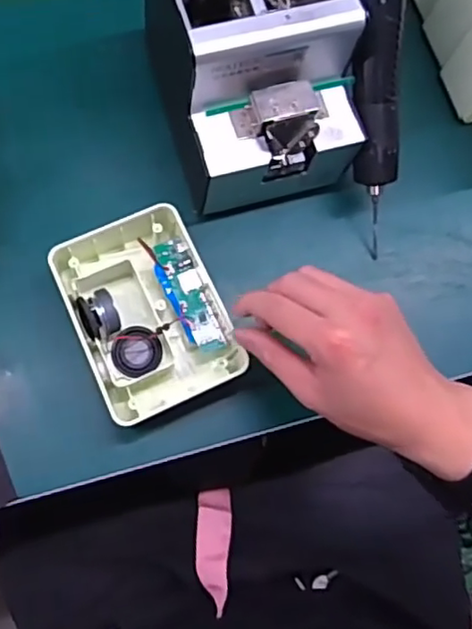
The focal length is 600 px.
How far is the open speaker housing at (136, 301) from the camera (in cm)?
46.3
